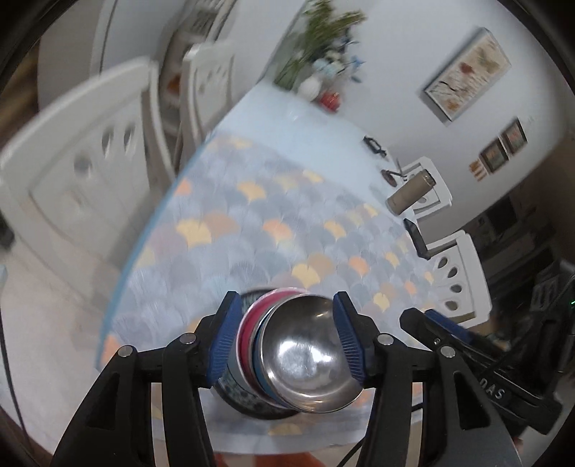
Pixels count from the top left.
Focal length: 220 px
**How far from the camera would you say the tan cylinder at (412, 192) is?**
Maybe 60.9 cm.

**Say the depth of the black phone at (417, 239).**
About 65.0 cm from the camera.

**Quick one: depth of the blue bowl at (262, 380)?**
Around 15.5 cm.

